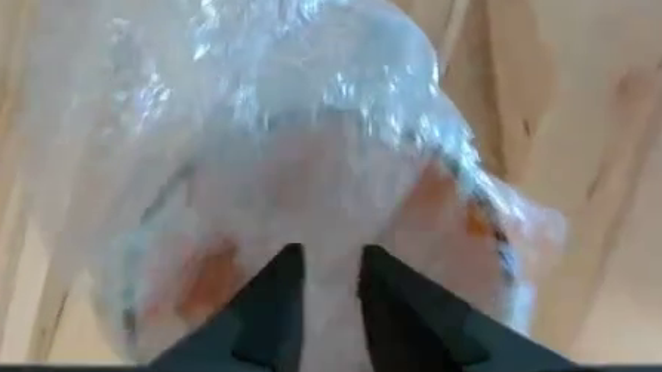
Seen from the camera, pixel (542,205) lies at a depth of 193 mm.
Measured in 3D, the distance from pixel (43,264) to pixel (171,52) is 93 mm.
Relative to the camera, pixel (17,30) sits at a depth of 161 mm.
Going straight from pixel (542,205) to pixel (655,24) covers 78 mm.
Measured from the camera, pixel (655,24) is 187 mm away.
